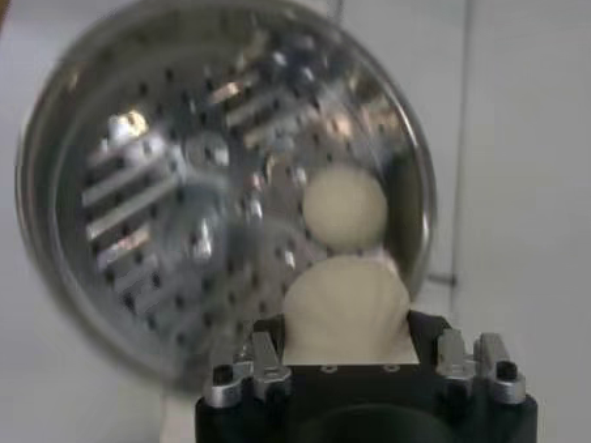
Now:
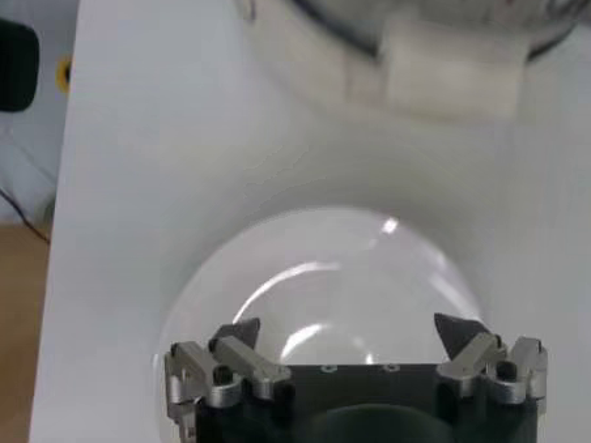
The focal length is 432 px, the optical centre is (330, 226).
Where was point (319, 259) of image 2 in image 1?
out of view
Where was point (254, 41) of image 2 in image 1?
hidden
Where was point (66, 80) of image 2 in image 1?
out of view
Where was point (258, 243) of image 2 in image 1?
out of view
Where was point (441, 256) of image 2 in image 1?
out of view
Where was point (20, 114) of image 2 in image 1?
out of view
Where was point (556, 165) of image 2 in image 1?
hidden
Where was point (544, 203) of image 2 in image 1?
hidden
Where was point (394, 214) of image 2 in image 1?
hidden
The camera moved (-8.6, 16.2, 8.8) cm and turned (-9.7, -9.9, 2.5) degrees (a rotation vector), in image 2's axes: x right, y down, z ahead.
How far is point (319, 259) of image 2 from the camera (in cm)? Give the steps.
In image 1: out of view, so can't triangulate
Depth by eye ~ 40.4 cm
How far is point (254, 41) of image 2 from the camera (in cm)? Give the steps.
In image 1: hidden, so can't triangulate
Depth by eye ~ 40.4 cm
